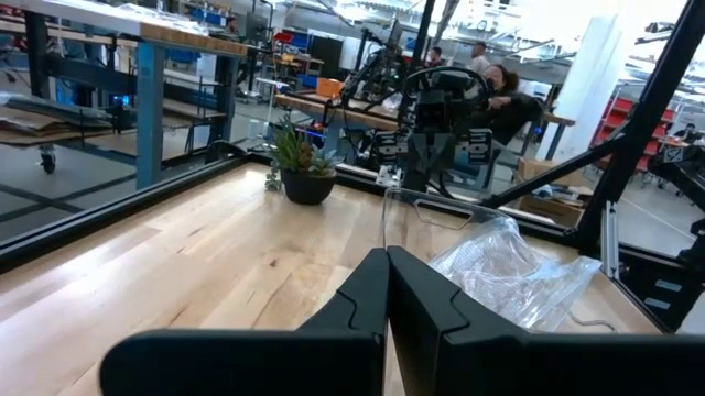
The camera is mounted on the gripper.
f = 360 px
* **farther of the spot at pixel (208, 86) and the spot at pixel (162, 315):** The spot at pixel (208, 86).
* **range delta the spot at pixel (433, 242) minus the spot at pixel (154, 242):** 18.3 centimeters.
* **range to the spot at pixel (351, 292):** 7.3 centimeters.
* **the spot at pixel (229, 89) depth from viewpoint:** 204.0 centimeters.
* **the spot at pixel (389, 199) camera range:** 77.5 centimeters.
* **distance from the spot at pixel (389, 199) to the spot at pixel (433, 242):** 18.8 centimeters.
